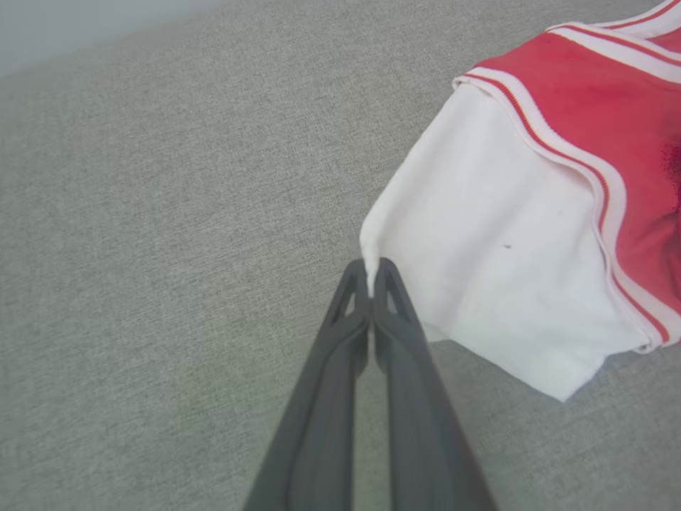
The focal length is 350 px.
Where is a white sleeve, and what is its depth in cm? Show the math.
Pixel: (479, 218)
Endpoints: (401, 165), (612, 353)
Span in the image = √((612 − 401)² + (353 − 165)²) = 283 px
Actual span ≈ 11.9 cm
Depth = focal length × actual span ÷ span in the image = 350 × 11.9 ÷ 283 = 14.7 cm
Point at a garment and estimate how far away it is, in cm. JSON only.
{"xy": [672, 103], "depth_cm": 18.3}
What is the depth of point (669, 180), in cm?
16.2
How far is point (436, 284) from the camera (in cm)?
13.8
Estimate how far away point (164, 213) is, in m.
0.177
